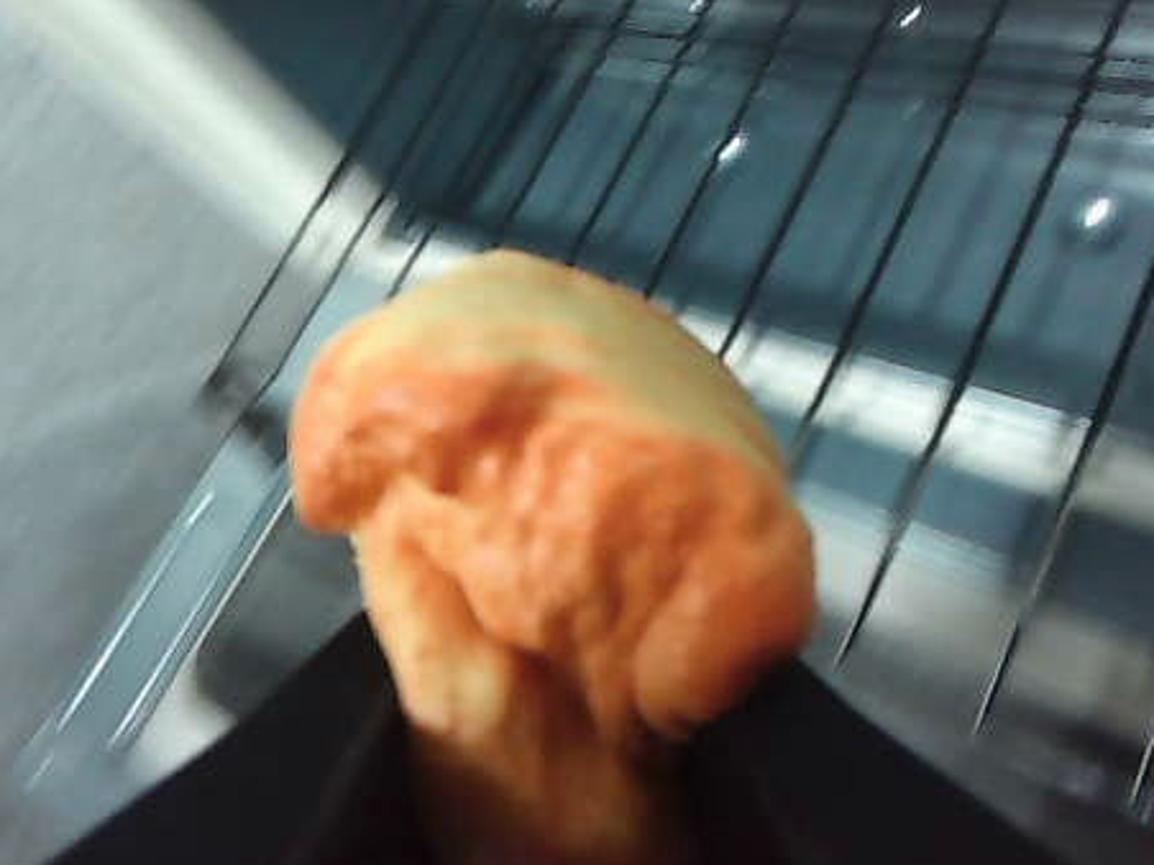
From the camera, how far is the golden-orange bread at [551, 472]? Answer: Depth: 0.081 m.
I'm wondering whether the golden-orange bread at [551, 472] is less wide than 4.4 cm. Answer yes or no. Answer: Yes
